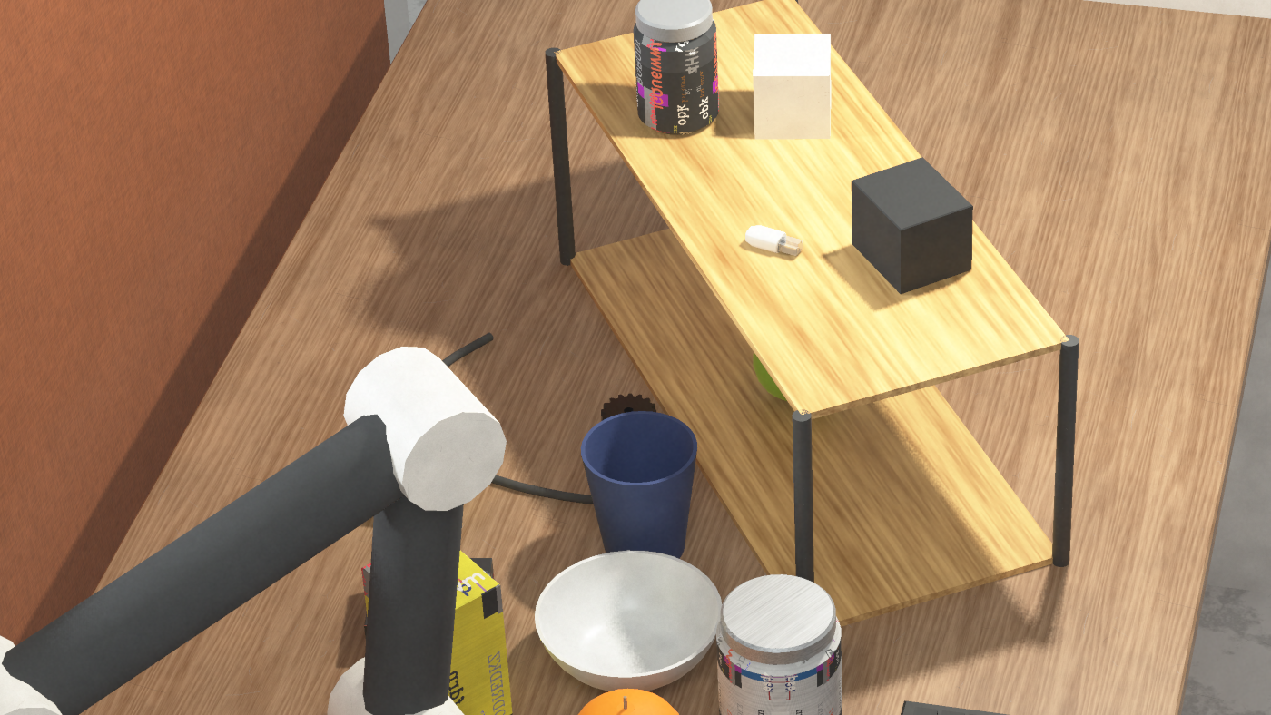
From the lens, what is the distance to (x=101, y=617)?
2091mm

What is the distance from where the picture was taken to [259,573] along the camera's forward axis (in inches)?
83.38

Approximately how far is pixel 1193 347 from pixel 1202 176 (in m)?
0.24

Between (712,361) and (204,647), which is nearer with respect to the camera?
(204,647)

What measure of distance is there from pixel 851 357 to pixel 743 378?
31.4 centimetres

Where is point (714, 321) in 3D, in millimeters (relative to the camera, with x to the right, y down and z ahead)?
(63, -29, 2783)

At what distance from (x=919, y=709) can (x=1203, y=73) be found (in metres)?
0.86

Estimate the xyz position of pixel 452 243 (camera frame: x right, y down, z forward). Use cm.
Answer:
(-15.3, -9.5, 289.4)

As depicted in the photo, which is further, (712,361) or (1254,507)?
(1254,507)

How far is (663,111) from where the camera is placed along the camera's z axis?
2623mm

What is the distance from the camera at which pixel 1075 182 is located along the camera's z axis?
2.92m

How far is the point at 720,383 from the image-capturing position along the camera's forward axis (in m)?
2.72

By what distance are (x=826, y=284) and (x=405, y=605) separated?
445 mm

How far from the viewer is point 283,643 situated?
2.51 metres

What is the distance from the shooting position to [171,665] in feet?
8.21

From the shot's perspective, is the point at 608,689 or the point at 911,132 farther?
the point at 911,132

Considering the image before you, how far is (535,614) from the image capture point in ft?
8.07

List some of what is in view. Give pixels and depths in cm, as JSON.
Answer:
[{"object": "block", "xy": [792, 86], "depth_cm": 260.1}, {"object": "jar", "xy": [675, 64], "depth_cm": 259.5}]
